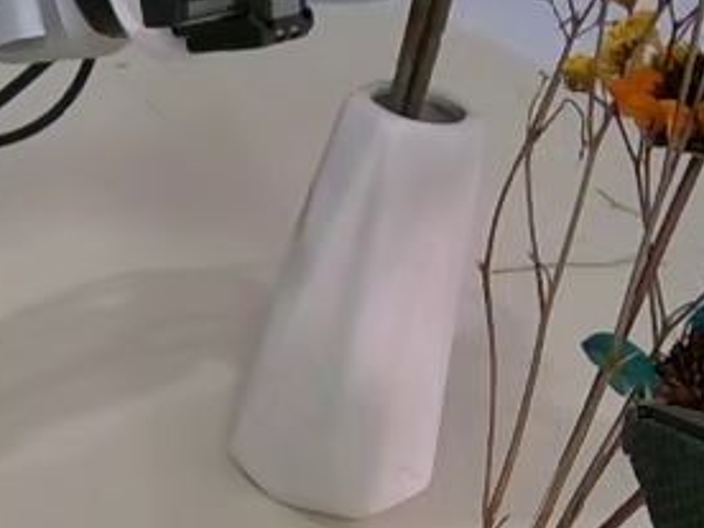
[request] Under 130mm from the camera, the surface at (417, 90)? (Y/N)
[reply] N
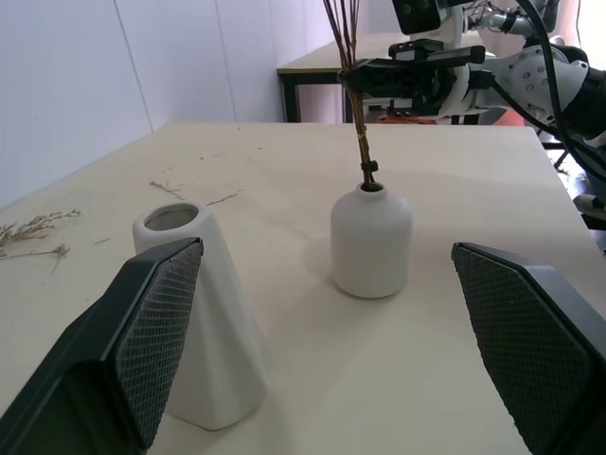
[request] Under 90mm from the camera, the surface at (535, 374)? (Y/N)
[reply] Y
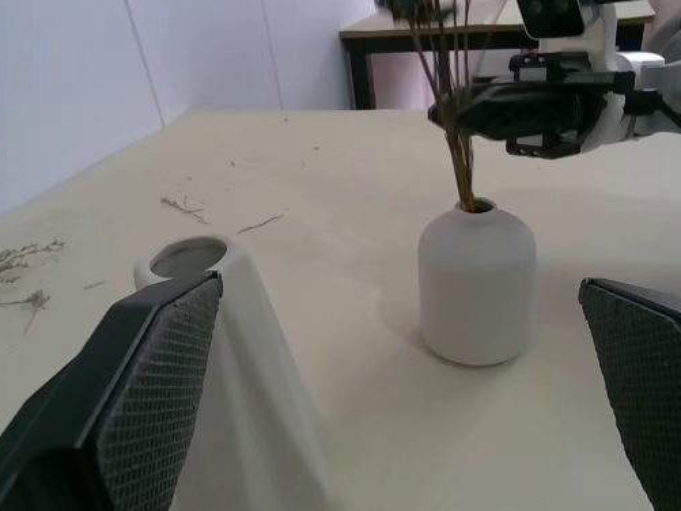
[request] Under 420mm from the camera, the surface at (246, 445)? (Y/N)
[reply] Y
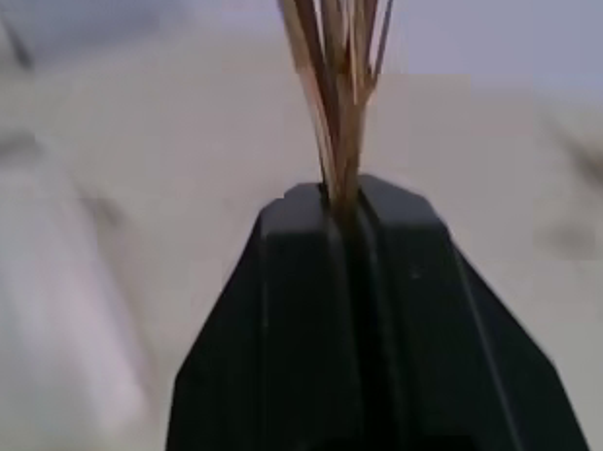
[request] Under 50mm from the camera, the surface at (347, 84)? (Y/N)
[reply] N
